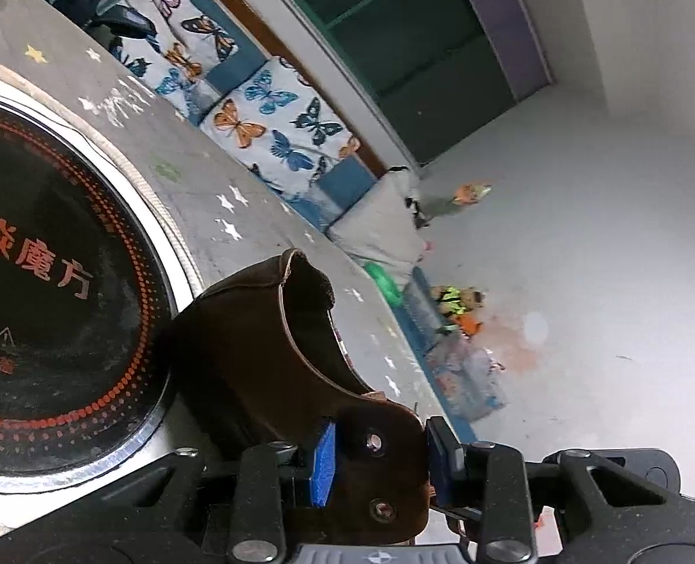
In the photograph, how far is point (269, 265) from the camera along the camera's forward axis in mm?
221

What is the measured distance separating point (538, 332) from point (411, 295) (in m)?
0.78

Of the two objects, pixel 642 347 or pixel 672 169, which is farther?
pixel 672 169

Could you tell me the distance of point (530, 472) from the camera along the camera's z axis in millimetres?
89

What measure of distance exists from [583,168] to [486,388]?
163.5cm

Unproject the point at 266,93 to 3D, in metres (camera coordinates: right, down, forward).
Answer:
(-0.351, -0.805, 1.703)

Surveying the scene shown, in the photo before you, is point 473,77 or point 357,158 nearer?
point 357,158

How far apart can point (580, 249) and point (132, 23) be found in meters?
2.41

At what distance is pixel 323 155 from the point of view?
6.465 ft

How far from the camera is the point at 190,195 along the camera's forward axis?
368 millimetres

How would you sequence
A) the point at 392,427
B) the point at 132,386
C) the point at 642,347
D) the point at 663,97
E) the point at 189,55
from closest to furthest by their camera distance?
the point at 392,427 < the point at 132,386 < the point at 189,55 < the point at 642,347 < the point at 663,97

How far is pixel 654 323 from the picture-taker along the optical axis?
1.80 metres

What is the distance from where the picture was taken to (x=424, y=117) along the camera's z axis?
10.080ft

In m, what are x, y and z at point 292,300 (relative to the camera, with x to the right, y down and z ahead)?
(-0.032, 0.010, 0.251)

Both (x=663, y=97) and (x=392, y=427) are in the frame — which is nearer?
(x=392, y=427)

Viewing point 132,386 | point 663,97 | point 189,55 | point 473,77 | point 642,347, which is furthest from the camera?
point 473,77

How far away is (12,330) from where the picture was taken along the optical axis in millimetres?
142

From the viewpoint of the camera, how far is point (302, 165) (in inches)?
75.62

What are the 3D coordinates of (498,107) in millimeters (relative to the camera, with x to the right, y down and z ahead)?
(1176, -1430, 3139)

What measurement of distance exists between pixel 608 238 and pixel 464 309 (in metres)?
0.98

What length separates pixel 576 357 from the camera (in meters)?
1.99

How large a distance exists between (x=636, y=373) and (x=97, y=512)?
226.6cm

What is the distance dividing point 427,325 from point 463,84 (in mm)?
1874
